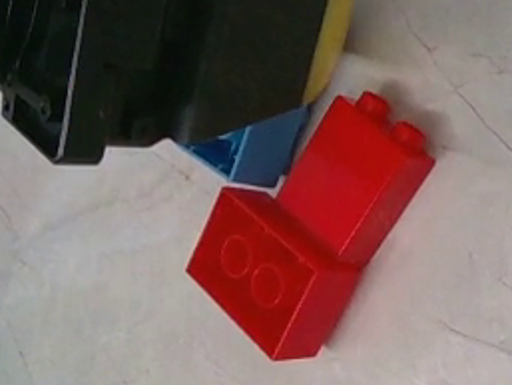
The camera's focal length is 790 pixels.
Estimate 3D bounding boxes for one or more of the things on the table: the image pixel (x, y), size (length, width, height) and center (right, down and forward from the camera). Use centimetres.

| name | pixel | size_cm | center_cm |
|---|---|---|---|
| red toy brick | [271, 278] | [4.9, 3.5, 2.3] | [0.8, 2.3, 24.0] |

